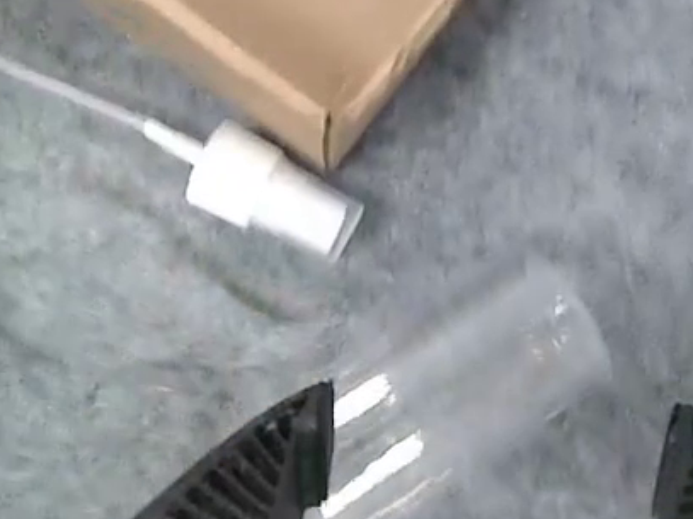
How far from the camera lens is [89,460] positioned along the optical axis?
21.5 cm

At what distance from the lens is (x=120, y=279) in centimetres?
22.5

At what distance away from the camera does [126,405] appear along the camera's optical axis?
0.218m

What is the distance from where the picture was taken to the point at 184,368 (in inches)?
8.73

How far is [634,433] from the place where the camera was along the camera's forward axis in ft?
0.713

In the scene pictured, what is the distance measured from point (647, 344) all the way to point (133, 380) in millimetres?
149

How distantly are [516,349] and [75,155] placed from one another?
0.454 ft

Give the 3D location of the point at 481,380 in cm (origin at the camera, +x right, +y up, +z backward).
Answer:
(3.9, -3.5, -21.9)

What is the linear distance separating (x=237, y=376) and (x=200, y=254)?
0.038m

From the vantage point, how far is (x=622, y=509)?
0.698 feet

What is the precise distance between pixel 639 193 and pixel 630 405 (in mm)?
66

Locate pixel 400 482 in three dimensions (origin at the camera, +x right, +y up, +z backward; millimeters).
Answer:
(15, -63, -215)

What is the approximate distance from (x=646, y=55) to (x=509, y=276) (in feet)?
0.271

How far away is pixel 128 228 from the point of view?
0.228 metres

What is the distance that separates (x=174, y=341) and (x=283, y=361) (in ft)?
0.102

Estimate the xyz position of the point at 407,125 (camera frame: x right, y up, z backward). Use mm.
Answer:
(19, 41, -238)

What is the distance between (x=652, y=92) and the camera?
235 millimetres

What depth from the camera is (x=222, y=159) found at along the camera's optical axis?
0.708 feet
